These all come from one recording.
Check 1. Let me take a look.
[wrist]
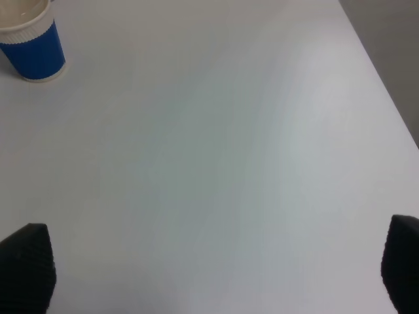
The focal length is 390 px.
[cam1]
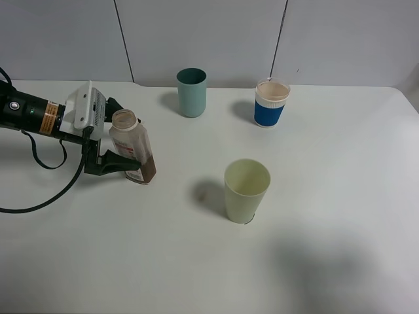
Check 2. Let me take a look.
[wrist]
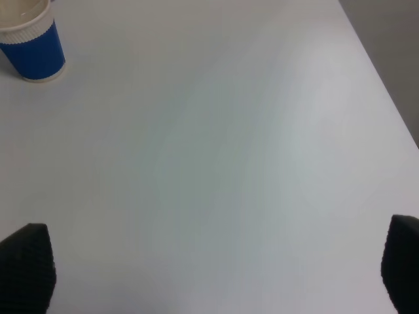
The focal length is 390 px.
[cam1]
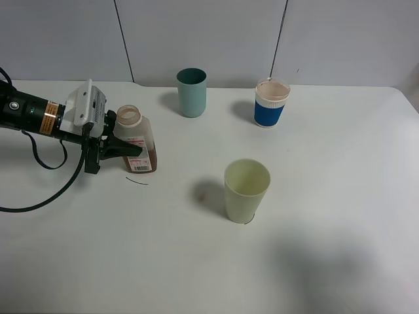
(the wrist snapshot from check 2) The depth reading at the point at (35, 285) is 10.7 centimetres.
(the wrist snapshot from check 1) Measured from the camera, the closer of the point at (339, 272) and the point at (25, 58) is the point at (339, 272).
